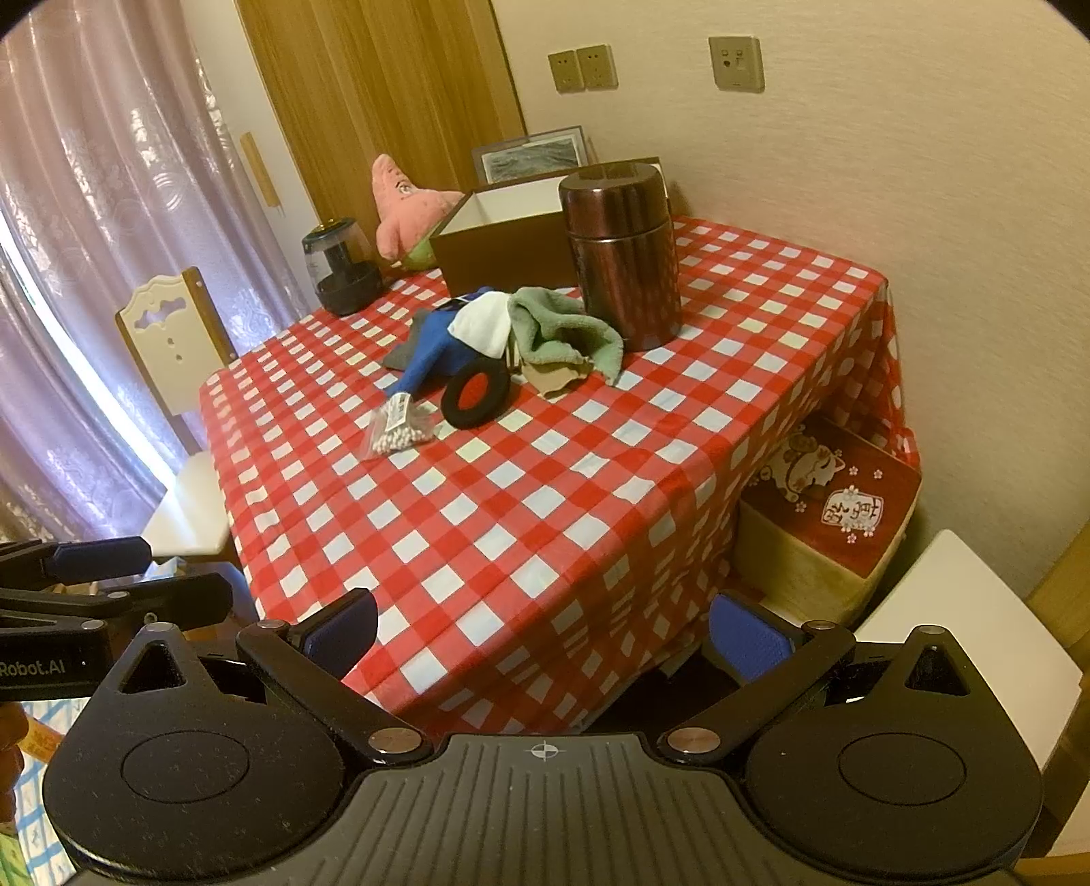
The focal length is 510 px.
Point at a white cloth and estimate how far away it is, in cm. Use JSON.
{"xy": [484, 324], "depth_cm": 56.0}
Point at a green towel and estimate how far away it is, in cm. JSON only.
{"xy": [559, 328], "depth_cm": 52.2}
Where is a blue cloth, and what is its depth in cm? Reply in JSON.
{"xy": [426, 355], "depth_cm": 56.8}
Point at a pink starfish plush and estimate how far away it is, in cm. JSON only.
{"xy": [402, 212], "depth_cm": 79.4}
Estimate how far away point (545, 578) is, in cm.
37.5
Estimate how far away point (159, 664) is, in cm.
6.6
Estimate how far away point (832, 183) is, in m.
0.541
